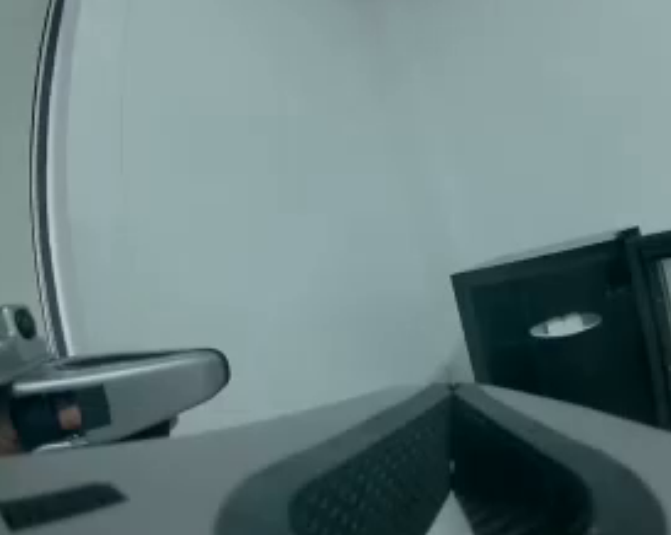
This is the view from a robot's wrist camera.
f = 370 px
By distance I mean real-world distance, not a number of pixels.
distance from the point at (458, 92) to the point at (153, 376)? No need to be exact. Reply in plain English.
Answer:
Close to 1.27 m.
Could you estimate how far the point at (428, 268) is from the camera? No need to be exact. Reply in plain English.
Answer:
The point at (428, 268) sits about 1.29 m away.
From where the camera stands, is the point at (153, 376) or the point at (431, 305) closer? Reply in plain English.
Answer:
The point at (153, 376) is the nearer one.
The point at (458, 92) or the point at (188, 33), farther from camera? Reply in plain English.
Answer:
Farther: the point at (458, 92)
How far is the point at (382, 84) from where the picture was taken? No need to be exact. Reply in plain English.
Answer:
Depth: 1.32 m.
